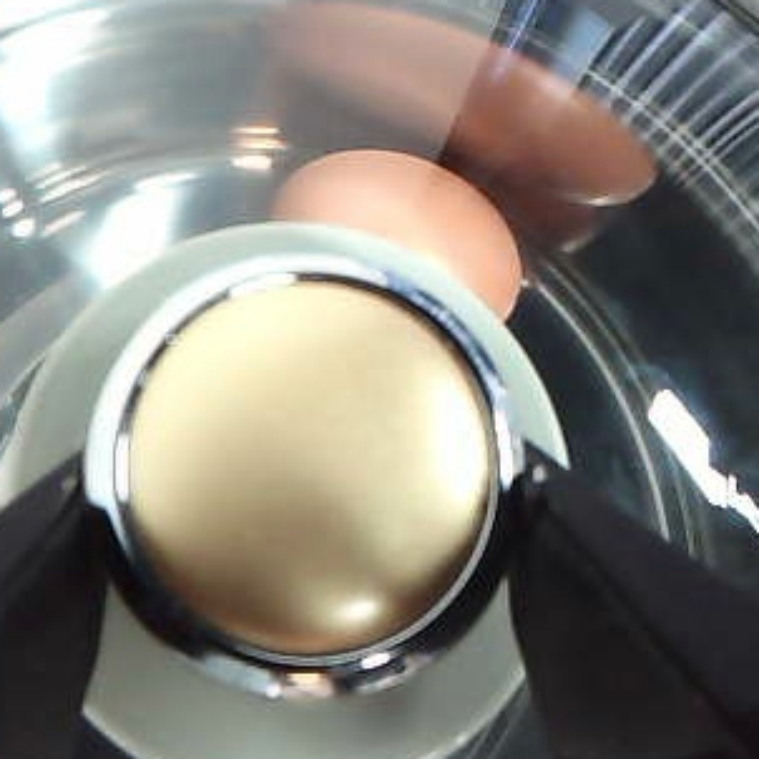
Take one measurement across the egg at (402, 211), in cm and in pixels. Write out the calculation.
Real size ≈ 5.0 cm
Edge pixels: (303, 168), (518, 261)
Apparent size = sqrt((518 - 303)^2 + (261 - 168)^2) = 234 px
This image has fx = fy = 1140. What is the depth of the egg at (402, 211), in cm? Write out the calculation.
Depth = focal length * real size / apparent size = 1140 * 5.0 / 234 = 24.4 cm
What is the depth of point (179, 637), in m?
0.106
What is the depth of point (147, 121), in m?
0.232
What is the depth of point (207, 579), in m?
0.106
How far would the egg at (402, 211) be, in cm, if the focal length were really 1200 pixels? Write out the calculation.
Depth = focal length * real size / apparent size = 1200 * 5.0 / 234 = 25.6 cm
